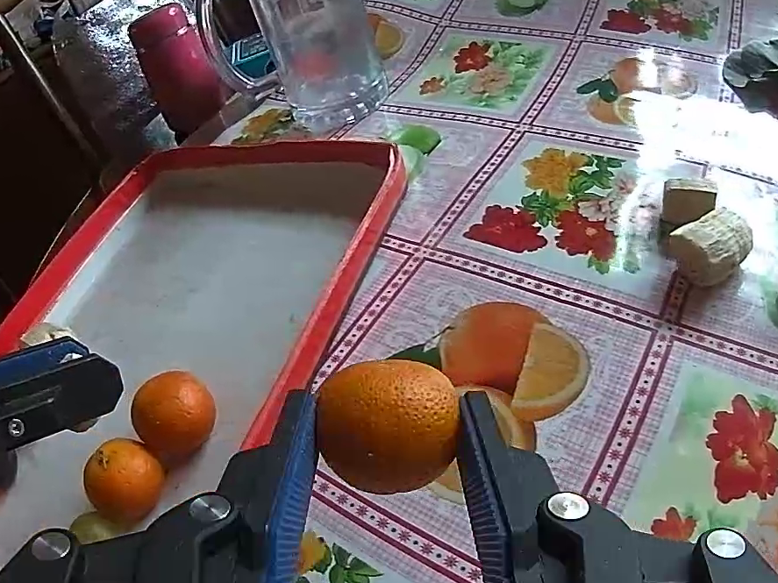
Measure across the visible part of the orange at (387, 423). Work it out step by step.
Actual span ≈ 3.0 cm
Edges: (387, 359), (387, 493)
Span in the image = 493 - 359 = 134 px
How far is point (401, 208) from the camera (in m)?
0.301
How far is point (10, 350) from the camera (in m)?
0.272
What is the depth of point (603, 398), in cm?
18.8
